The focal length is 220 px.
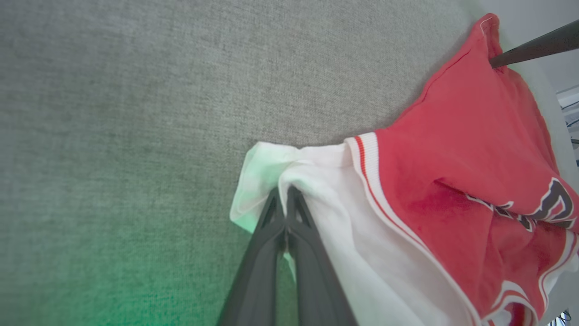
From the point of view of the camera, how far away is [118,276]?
0.241ft

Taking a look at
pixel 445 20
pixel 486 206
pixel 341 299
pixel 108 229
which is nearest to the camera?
pixel 341 299

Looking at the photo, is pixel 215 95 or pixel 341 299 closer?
pixel 341 299

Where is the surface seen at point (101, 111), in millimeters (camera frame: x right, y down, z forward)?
(-66, -16, 76)

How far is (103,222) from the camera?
73mm

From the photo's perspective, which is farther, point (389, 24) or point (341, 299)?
point (389, 24)

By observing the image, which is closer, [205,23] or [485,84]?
[205,23]

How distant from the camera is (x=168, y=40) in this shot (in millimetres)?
88

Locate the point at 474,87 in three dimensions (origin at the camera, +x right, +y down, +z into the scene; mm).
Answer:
(145, -54, 168)

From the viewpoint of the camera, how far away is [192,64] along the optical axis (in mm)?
90

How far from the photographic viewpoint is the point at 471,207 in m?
0.130

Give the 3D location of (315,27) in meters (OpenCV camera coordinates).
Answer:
(0.015, -0.070, 0.118)

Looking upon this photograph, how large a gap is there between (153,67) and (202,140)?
3.4 cm

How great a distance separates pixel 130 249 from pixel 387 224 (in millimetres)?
106

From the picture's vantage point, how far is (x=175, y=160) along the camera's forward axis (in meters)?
0.084

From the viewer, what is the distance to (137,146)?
0.079 m

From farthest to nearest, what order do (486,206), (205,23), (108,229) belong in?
(486,206)
(205,23)
(108,229)

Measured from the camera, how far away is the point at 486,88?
173 millimetres

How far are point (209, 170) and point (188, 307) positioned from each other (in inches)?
2.02

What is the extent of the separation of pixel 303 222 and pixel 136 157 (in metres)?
0.065

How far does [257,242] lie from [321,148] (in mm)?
53

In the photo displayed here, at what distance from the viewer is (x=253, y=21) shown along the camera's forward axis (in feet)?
0.342

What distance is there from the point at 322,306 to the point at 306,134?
0.071 metres
